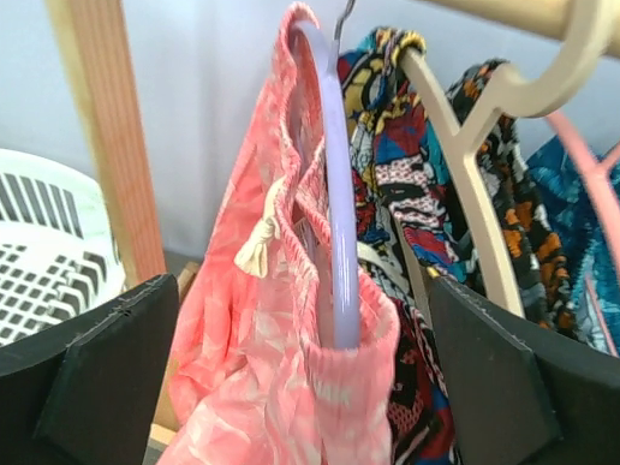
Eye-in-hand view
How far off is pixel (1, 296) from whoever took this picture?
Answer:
667 mm.
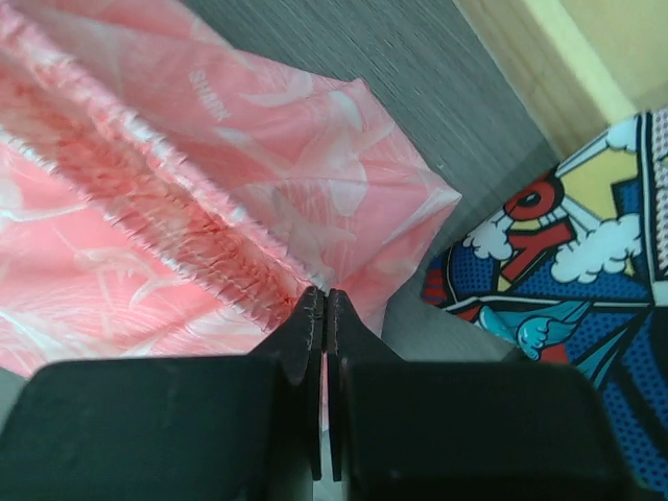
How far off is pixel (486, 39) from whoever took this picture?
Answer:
257 mm.
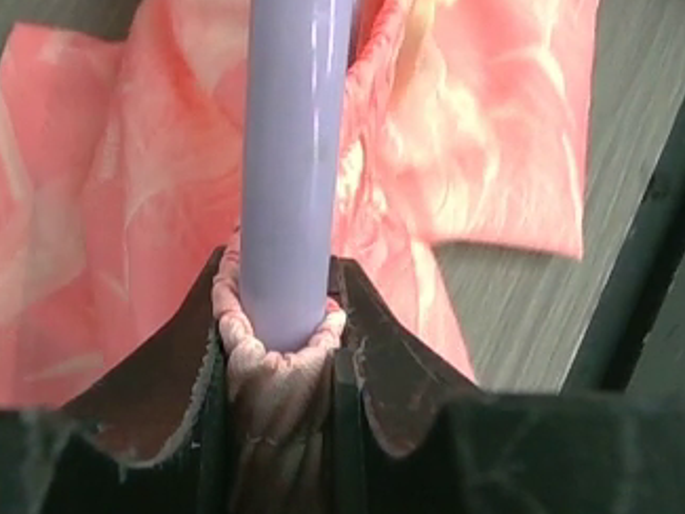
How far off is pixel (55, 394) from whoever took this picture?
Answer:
317 mm.
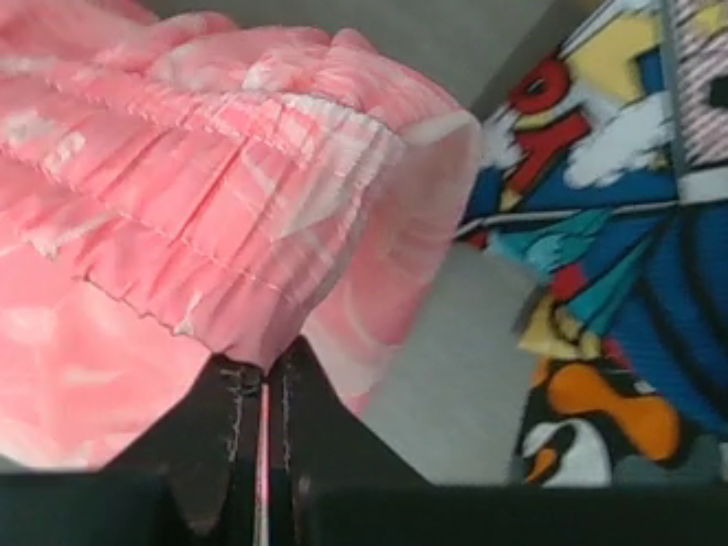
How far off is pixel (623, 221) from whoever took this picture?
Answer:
358 mm.
